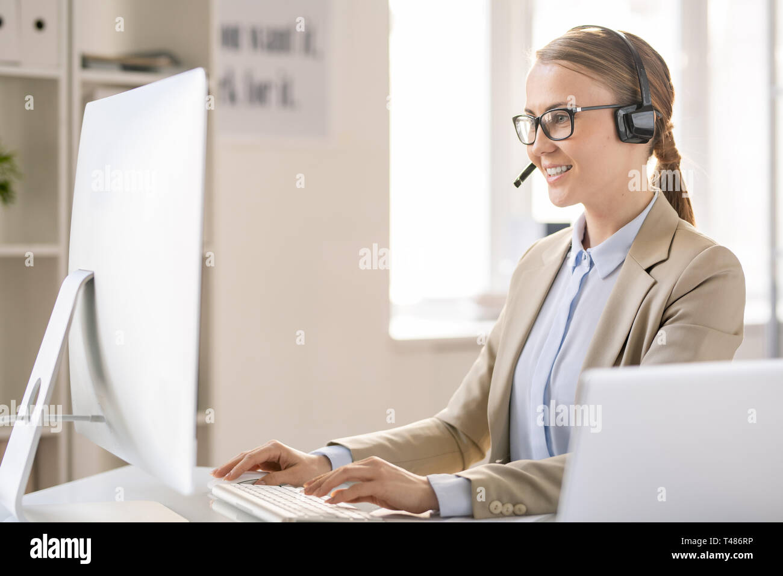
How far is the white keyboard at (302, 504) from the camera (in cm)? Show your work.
Opposite edges: (210, 491), (373, 519)
Physical size ≈ 21.1 cm
Apparent size = √((373 - 210)² + (519 - 491)²) = 165 px
Focal length ≈ 810 px
Depth = focal length · physical size / apparent size = 810 · 21.1 / 165 = 103.6 cm
